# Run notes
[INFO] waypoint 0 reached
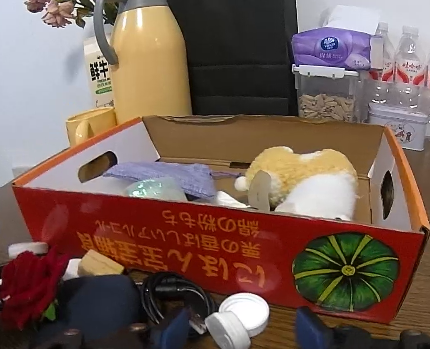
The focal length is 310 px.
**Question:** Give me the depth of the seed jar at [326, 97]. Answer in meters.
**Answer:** 0.491

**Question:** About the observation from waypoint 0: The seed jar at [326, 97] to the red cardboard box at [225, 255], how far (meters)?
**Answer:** 0.403

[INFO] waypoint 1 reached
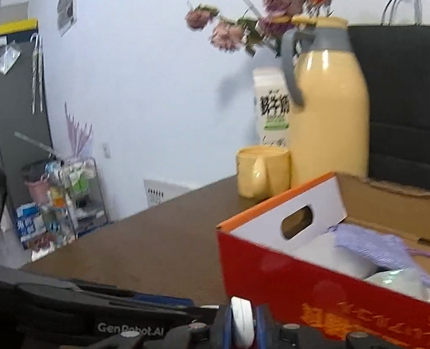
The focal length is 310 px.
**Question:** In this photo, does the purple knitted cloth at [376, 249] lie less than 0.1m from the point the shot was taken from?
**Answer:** nope

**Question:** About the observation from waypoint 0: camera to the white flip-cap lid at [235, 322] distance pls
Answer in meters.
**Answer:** 0.147

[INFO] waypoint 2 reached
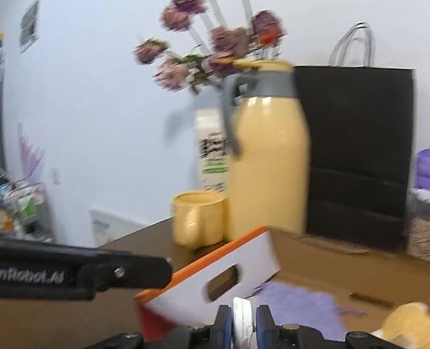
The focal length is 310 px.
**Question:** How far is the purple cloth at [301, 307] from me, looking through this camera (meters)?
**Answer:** 0.307

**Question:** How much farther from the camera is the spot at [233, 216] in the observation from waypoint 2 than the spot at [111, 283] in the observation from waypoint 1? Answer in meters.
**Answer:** 0.196

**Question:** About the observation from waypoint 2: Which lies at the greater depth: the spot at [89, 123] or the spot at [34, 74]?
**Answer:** spot at [34, 74]

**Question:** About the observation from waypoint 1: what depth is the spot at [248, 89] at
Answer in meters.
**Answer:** 0.883

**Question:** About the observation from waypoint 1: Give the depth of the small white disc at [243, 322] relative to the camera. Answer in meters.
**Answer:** 0.114

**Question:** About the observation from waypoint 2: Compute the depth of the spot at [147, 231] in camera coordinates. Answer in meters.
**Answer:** 0.607

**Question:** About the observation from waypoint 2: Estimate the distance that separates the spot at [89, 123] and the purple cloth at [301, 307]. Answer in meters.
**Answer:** 1.192

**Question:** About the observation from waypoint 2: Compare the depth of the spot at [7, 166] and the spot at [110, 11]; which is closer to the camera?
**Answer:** spot at [110, 11]

